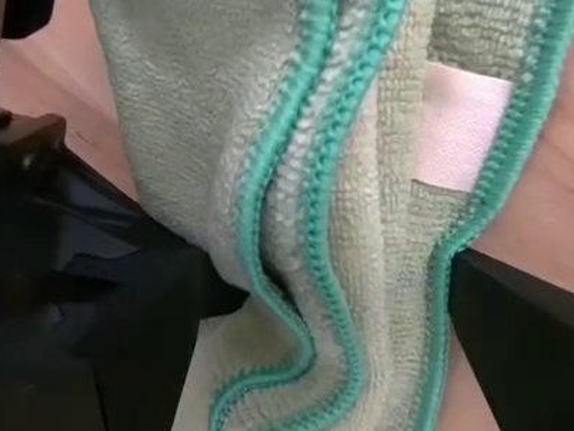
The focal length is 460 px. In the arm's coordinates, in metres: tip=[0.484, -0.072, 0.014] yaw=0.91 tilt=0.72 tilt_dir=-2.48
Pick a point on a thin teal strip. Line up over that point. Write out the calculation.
Thin teal strip: at (557, 12)
Going straight down, the gripper lands at: (331, 265)
Error right in the picture ≈ 0.040 m
Error up in the picture ≈ 0.055 m
Picture right, in the arm's axes = (cos(yaw), sin(yaw)) = (cos(0.91), sin(0.91)) = (0.614, 0.790)
Picture up, in the arm's axes = (-sin(yaw), cos(yaw)) = (-0.790, 0.614)
Move = error right × picture right + error up × picture up = 0.040 × (0.614, 0.790) + 0.055 × (-0.790, 0.614) = (-0.019, 0.065) m
New position = tip + move = (0.484, -0.072) + (-0.019, 0.065) = (0.465, -0.007) m
Distance to move = √((-0.019)² + 0.065²) = 0.068 m
Lined up before moving (within 0.02 m)? 0.068 ≥ 0.02, so no
